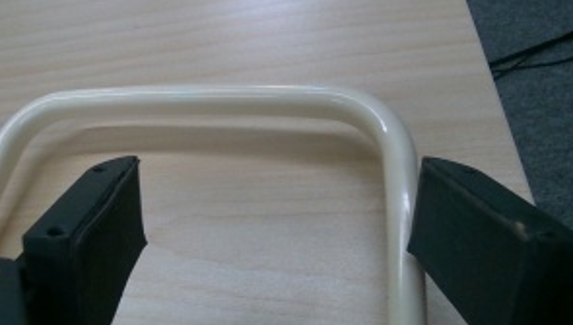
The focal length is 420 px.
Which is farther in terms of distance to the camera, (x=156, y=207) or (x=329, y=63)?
(x=329, y=63)

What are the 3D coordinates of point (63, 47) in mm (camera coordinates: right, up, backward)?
(-121, 62, -215)

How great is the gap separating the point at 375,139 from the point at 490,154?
1.67 inches

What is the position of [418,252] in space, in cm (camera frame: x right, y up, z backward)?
(2.9, -2.0, -9.7)

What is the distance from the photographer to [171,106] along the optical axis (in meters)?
0.159

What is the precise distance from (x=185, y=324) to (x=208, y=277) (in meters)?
0.017

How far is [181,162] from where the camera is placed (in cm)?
16.7

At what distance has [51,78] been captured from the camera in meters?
0.204

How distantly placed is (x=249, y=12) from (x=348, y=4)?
0.047 m

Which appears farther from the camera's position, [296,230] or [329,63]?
[329,63]

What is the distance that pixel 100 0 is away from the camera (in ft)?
0.756

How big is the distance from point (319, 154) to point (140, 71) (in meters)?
0.099

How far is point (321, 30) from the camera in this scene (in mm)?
192

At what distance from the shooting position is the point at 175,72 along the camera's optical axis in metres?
0.193

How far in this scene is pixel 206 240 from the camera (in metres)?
0.149

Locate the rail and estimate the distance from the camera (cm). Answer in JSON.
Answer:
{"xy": [399, 203], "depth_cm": 10.6}

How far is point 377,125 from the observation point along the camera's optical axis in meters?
0.139
